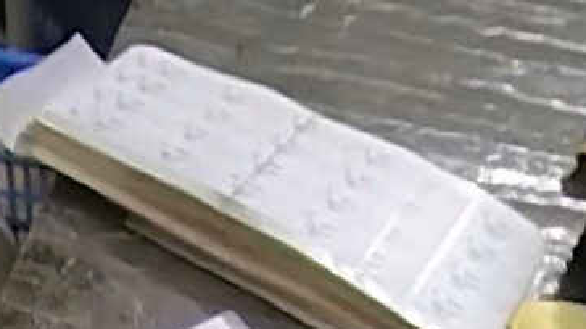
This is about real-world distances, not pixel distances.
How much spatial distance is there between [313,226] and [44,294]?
0.435 feet

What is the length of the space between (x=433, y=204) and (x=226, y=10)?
0.721 feet

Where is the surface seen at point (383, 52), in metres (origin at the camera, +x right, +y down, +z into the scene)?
(0.058, -0.072, 0.684)

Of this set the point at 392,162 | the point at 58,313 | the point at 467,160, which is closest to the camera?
the point at 58,313

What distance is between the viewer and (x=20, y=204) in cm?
99.9

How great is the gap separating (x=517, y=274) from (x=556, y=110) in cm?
18.6

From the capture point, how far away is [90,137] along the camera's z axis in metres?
0.54

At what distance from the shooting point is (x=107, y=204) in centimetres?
53.8

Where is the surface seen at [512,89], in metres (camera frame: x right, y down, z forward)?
(0.138, -0.047, 0.675)

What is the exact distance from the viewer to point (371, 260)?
0.51 meters

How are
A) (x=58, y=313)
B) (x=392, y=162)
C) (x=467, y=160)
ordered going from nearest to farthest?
(x=58, y=313)
(x=392, y=162)
(x=467, y=160)

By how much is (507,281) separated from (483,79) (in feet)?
0.61

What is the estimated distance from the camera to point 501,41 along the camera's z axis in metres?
0.71

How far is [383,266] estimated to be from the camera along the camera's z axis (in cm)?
50.9

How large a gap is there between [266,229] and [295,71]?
0.576 feet

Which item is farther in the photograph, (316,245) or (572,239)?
(572,239)

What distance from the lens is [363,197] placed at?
0.53 metres

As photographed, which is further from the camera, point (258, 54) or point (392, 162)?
point (258, 54)

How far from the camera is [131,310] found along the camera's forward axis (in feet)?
1.65

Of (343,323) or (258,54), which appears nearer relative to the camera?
(343,323)

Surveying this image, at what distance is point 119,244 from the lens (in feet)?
1.75

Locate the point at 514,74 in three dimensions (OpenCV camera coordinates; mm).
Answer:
(140, -57, 681)

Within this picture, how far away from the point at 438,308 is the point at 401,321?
2.0cm
